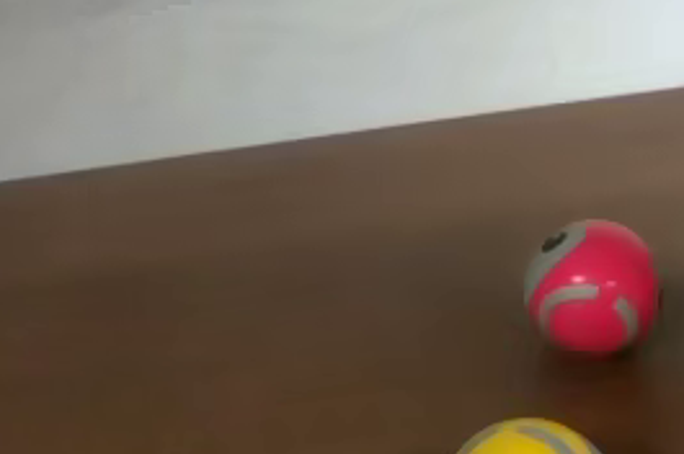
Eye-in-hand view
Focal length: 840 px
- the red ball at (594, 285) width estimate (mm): 55
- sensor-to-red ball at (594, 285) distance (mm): 348
